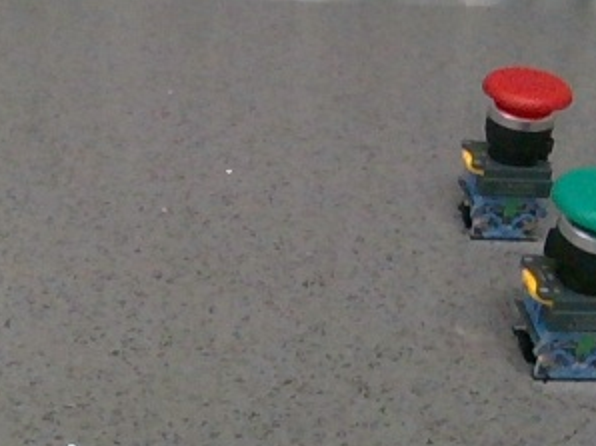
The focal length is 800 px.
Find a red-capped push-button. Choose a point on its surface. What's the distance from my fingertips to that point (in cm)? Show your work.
Where the fingertips would meet: pixel (290, 298), depth: about 10.2 cm
Red-capped push-button: pixel (527, 93), depth: about 34.6 cm
Ahead = object depth - fingertip depth = 34.6 - 10.2 = 24.4 cm
Right of the fingertips: about 12.7 cm
Down from the fingertips: about -4.5 cm
Straight-line distance = sqrt(ahead^2 + right^2 + down^2) = sqrt(24.4^2 + 12.7^2 + (-4.5)^2) = 27.9 cm
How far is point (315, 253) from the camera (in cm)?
37.0
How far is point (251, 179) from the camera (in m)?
0.43
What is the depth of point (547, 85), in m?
0.35
